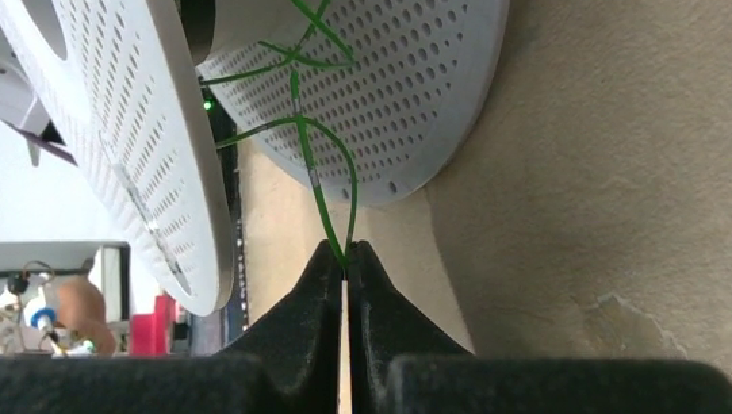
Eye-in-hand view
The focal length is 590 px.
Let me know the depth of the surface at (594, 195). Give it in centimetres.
9.9 centimetres or so.
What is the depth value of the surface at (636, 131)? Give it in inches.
Roughly 3.6 inches.
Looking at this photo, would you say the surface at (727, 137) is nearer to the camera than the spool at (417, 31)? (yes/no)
Yes.
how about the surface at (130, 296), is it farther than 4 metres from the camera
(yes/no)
No.
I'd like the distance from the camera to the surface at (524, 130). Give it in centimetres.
11.8 centimetres, roughly.
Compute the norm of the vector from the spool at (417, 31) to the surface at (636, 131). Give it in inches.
About 2.2 inches.
